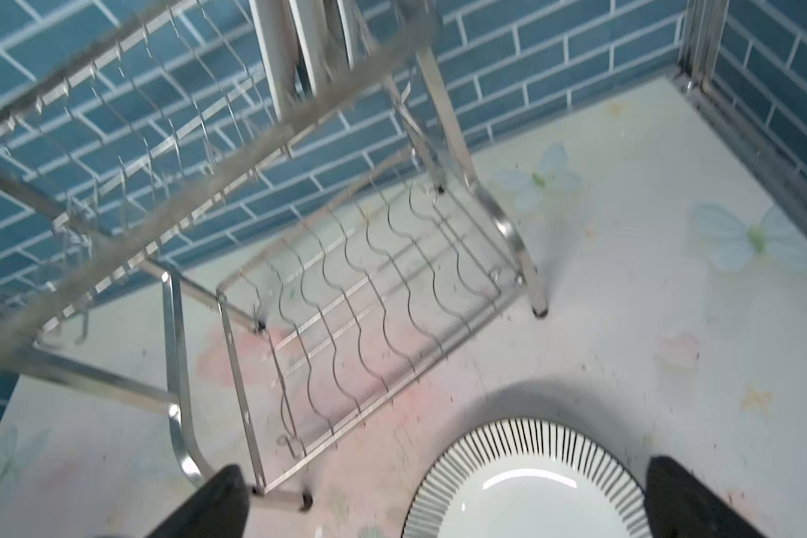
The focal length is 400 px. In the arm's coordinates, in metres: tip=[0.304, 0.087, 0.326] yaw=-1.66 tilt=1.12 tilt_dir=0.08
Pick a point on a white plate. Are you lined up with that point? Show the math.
White plate: at (525, 516)
Spot straight below the gripper: (559, 534)
Error right in the picture ≈ -0.025 m
Error up in the picture ≈ 0.013 m
Picture right, in the arm's axes = (cos(yaw), sin(yaw)) = (cos(-1.66), sin(-1.66)) = (-0.089, -0.996)
Picture up, in the arm's axes = (-sin(yaw), cos(yaw)) = (0.996, -0.089)
Move = error right × picture right + error up × picture up = -0.025 × (-0.089, -0.996) + 0.013 × (0.996, -0.089) = (0.015, 0.024) m
Goal = tip + move = (0.304, 0.087) + (0.015, 0.024) = (0.319, 0.111) m
Length of the move = √(0.015² + 0.024²) = 0.028 m
Lined up (within 0.02 m)? 0.028 ≥ 0.02, so no
